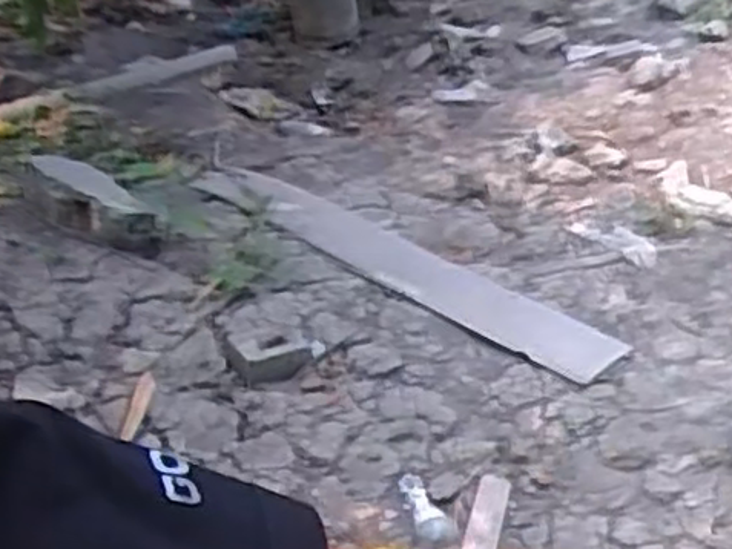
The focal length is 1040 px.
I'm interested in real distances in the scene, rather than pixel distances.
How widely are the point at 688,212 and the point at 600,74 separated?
1.544 ft

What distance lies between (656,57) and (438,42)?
47.4cm

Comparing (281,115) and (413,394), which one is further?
(281,115)

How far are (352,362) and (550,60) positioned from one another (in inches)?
40.48

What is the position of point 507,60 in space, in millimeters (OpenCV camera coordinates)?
(302, -458, 2220)

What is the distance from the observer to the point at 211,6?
2.385 metres

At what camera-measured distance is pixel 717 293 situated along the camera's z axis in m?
1.565

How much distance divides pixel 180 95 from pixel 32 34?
386mm

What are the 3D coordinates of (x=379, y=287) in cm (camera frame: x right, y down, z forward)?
(2.1, 2.0, 155.9)

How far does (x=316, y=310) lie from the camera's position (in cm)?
149.4

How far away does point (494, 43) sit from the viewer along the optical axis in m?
2.247

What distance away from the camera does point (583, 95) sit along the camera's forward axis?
6.593ft

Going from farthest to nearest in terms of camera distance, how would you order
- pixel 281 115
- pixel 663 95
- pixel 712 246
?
1. pixel 281 115
2. pixel 663 95
3. pixel 712 246

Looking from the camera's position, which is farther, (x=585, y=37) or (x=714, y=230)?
(x=585, y=37)

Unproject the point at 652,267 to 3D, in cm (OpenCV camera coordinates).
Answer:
(45.1, -1.1, 162.3)

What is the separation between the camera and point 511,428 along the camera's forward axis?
1.337m

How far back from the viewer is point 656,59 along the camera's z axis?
2092 mm

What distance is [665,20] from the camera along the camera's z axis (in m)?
2.288

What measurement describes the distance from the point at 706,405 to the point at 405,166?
29.13 inches

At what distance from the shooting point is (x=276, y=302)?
1516 mm

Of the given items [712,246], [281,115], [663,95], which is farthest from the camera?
[281,115]

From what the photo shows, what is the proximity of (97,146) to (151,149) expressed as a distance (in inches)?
4.33
